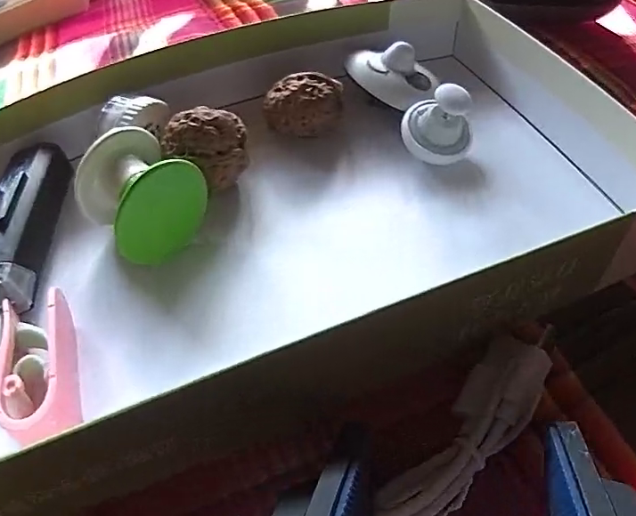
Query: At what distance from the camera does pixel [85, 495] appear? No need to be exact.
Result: 11 centimetres.
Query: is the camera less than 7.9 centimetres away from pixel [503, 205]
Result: No.
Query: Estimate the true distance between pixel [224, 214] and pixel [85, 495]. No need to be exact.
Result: 10 centimetres.
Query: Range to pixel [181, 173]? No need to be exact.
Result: 16 centimetres.
